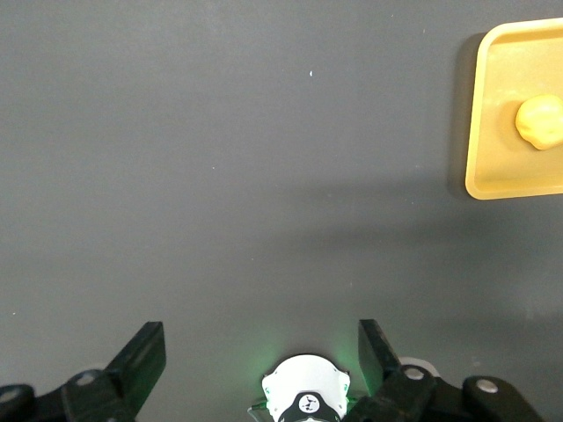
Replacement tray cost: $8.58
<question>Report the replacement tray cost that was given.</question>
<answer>The replacement tray costs $8.58.</answer>
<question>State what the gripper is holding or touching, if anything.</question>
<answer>The gripper isn't holding or touching anything.</answer>
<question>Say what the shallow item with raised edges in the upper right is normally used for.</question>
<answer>Holding or carrying things.</answer>
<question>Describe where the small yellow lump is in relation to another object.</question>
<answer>In the yellow tray.</answer>
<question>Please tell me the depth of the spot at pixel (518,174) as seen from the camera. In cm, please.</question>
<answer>It's 57.3 centimeters away.</answer>
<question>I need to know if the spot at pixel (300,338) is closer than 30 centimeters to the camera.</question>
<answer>No</answer>
